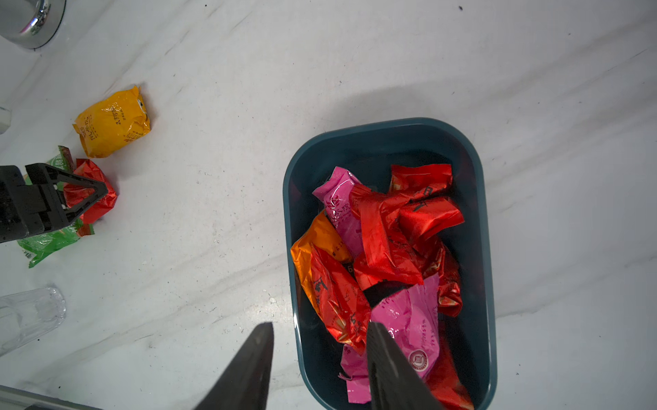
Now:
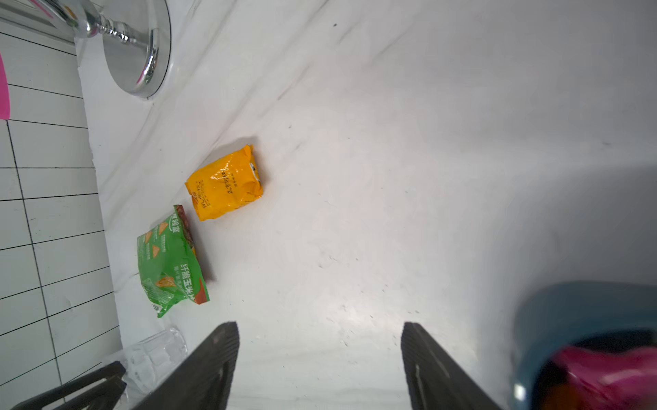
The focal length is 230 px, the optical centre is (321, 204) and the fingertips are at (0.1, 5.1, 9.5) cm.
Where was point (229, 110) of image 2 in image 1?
[122, 62]
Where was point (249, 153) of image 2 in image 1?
[137, 92]
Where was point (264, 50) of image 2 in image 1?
[155, 17]
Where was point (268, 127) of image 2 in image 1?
[156, 75]
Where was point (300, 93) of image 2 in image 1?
[182, 51]
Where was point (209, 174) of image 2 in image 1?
[98, 108]
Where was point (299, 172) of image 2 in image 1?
[181, 109]
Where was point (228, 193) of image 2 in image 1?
[117, 124]
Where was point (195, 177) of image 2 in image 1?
[83, 115]
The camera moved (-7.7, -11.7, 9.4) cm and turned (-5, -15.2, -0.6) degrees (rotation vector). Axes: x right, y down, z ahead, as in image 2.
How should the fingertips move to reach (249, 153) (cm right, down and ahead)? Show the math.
Match in image 1: (137, 92)
Lens distortion: small, but non-square pixels can throw off triangulation
Depth by eye ≈ 25.1 cm
Right of the camera ≈ -7.9 cm
Down from the camera ≈ -5.2 cm
From the fingertips = (right, down, depth) − fingertips = (-7.9, -5.2, 25.1) − (0.1, 5.1, 9.5) = (-8.0, -10.3, 15.6) cm
Would the fingertips close on that exact spot? no
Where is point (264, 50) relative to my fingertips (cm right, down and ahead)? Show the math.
Match in image 1: (155, 17)
Lens distortion: small, but non-square pixels can throw off triangulation
Depth by eye ≈ 24.5 cm
Right of the camera ≈ -6.1 cm
Down from the camera ≈ -15.3 cm
From the fingertips = (right, down, depth) − fingertips = (-6.1, -15.3, 24.5) − (0.1, 5.1, 9.5) = (-6.2, -20.4, 15.0) cm
Would the fingertips close on that exact spot? no
